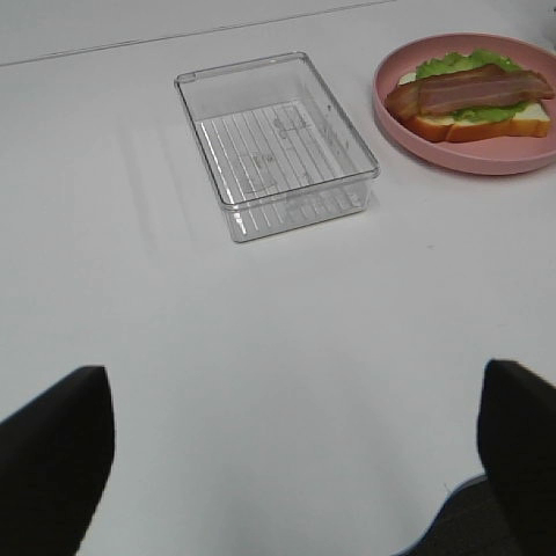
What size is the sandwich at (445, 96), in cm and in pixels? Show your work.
True span ≈ 16.4 cm
Endpoints: (384, 101), (553, 90)
Span in the image = √((553 − 384)² + (101 − 90)²) = 169 px
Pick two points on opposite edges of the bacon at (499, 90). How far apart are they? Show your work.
True span ≈ 13.3 cm
Endpoints: (416, 99), (549, 86)
Span in the image = √((549 − 416)² + (99 − 86)²) = 134 px
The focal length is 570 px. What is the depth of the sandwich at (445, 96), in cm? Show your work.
Distance = focal length × true span ÷ span in the image = 570 × 16.4 ÷ 169 = 55.3 cm
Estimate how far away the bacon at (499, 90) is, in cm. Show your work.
Distance = focal length × true span ÷ span in the image = 570 × 13.3 ÷ 134 = 56.6 cm
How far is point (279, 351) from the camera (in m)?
0.407
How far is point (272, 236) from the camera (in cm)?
47.8
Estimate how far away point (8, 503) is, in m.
0.079
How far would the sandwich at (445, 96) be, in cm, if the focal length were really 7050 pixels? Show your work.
Distance = focal length × true span ÷ span in the image = 7050 × 16.4 ÷ 169 = 684.1 cm
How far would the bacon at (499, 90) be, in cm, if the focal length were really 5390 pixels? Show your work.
Distance = focal length × true span ÷ span in the image = 5390 × 13.3 ÷ 134 = 535.0 cm
